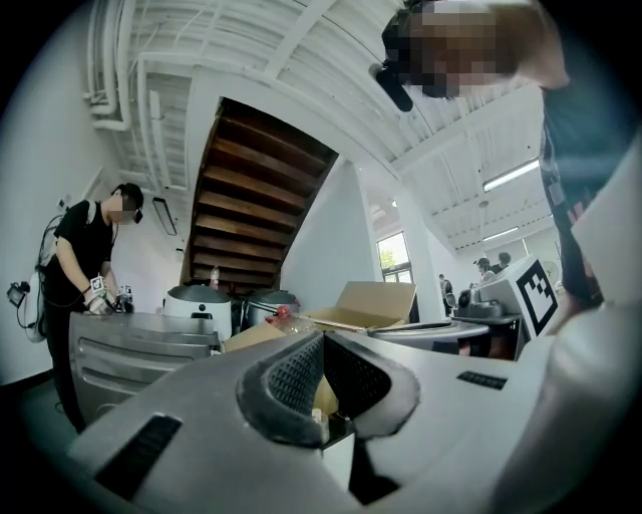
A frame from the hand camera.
Q1. How far back from the lens is point (x=422, y=276) (cm)? Round it.
A1. Estimated at 147 centimetres.

Q2. Measure the straight-line distance from point (x=434, y=291) to point (x=275, y=125). Give it in cm. Round it.
A2. About 231 centimetres.

Q3. Can you tell how far point (x=434, y=291) is from the camera (cm)? Round it.
A3. The depth is 134 centimetres.

Q4. Let me know the depth of point (x=285, y=275). Give it in cm. Round it.
A4. It's roughly 240 centimetres from the lens.

Q5. Depth-wise, how much farther is point (x=324, y=278) than point (x=367, y=208) (cm)? Round it.
A5. My estimate is 26 centimetres.

